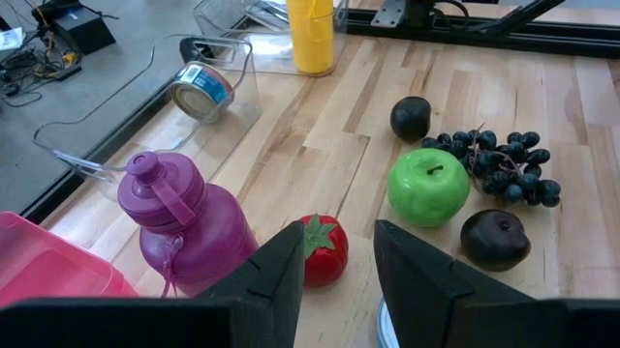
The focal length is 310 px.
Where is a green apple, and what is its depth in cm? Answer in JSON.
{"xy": [429, 179], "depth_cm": 30.0}
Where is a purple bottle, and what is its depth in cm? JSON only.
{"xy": [197, 237], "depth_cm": 19.8}
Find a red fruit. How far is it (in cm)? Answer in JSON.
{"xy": [325, 236], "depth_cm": 28.1}
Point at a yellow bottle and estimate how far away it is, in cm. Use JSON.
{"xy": [320, 40], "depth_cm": 51.3}
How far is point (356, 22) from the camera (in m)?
0.625
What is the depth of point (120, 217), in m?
0.395
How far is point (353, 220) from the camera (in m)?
0.357
